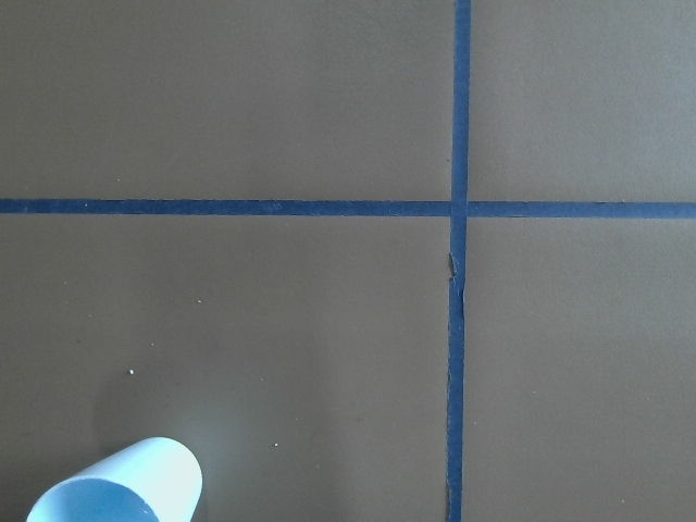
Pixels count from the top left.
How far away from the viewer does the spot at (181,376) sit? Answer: The spot at (181,376) sits 13.2 inches from the camera.
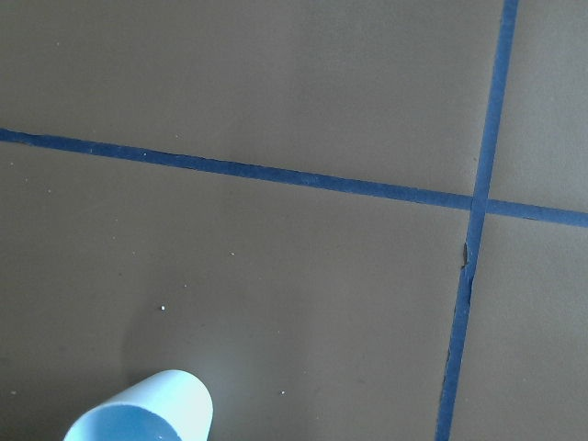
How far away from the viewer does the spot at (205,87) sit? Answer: The spot at (205,87) sits 12.4 inches from the camera.
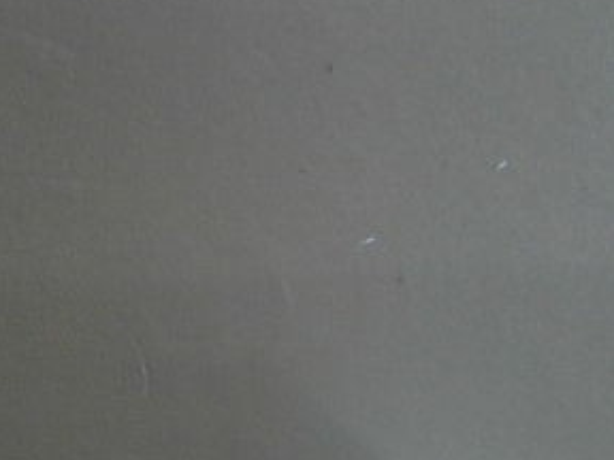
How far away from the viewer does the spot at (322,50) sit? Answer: The spot at (322,50) sits 8.4 inches from the camera.
